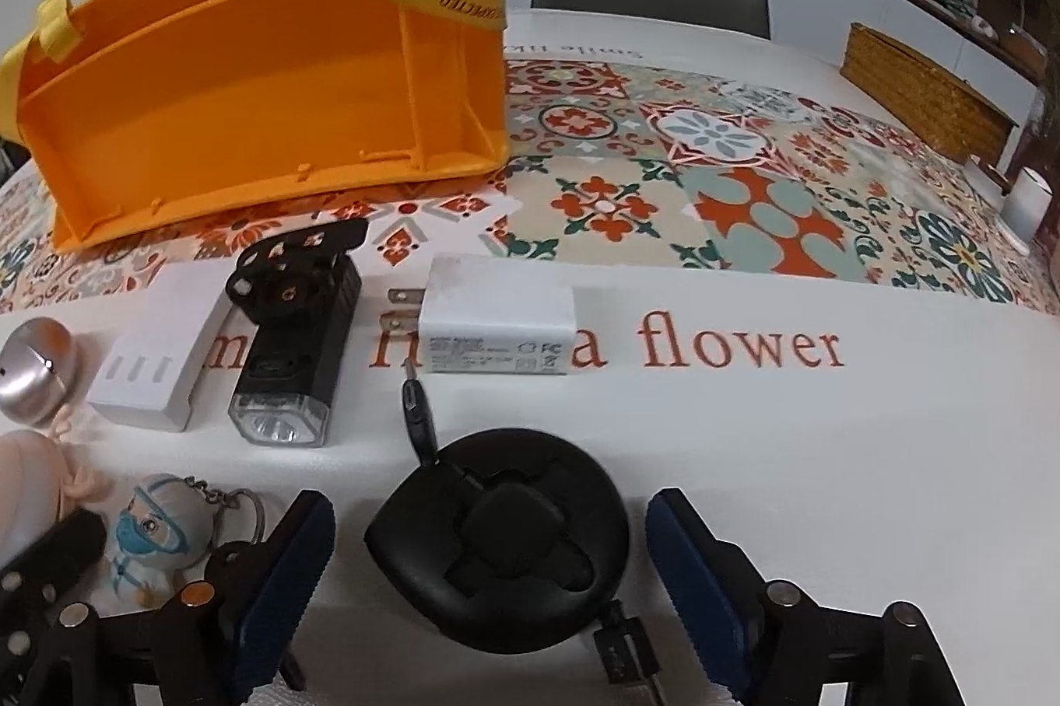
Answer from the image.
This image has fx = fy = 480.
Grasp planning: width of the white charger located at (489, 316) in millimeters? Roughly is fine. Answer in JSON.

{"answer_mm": 37}

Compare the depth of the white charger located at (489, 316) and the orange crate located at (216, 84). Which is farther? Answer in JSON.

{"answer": "orange crate"}

